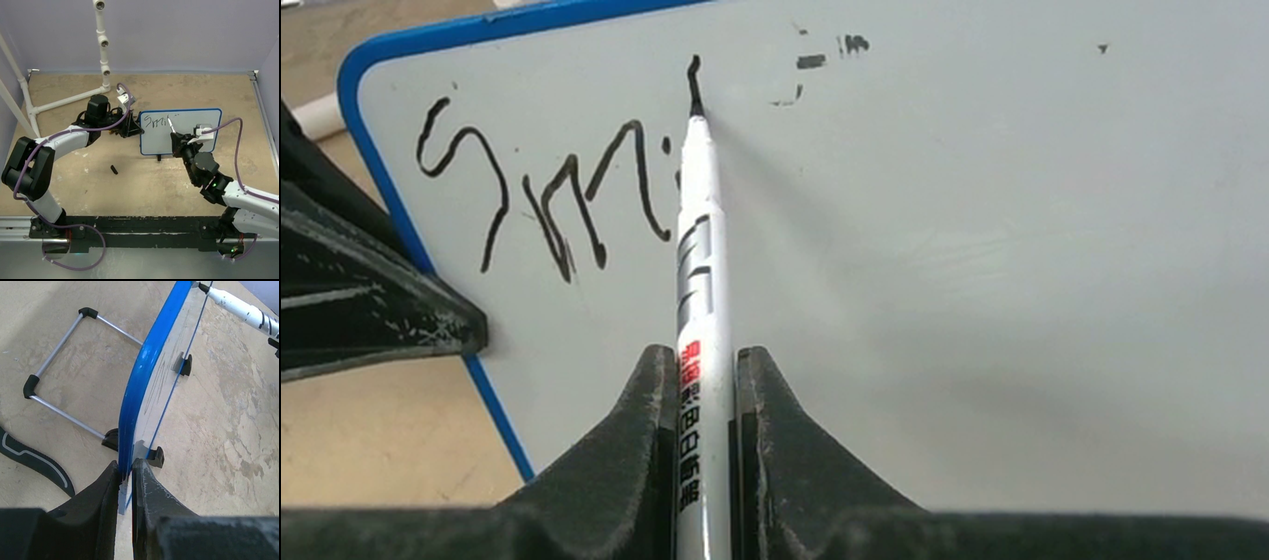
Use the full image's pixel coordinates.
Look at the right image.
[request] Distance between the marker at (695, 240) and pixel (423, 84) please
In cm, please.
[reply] Roughly 9.6 cm in a straight line.
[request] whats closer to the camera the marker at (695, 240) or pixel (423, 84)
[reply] Should be the marker at (695, 240).
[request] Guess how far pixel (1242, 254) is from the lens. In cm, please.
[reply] Around 17.6 cm.
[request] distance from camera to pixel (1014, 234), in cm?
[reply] 18.4 cm, roughly.
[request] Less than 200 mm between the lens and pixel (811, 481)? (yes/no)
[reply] Yes
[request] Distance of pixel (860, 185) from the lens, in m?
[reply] I'd say 0.187 m.
